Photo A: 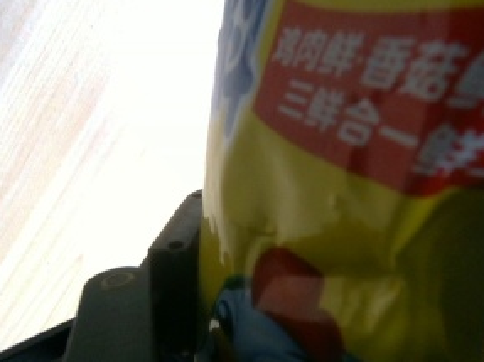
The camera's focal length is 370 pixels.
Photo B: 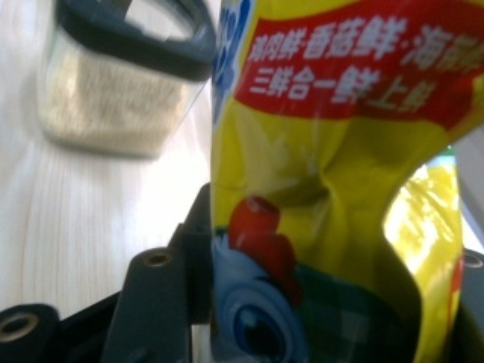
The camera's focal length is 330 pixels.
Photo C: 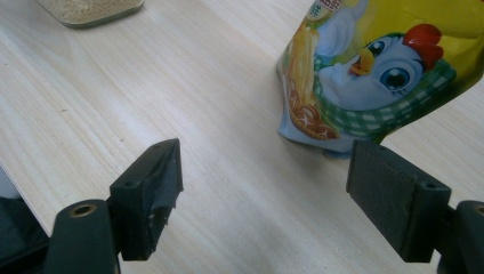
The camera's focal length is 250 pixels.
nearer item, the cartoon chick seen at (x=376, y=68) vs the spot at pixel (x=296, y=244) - The cartoon chick seen at (x=376, y=68).
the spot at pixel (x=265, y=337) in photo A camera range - 7 centimeters.
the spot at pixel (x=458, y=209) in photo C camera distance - 6 centimeters.
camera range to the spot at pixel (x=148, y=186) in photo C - 7 centimeters.
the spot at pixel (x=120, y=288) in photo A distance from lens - 9 centimeters.
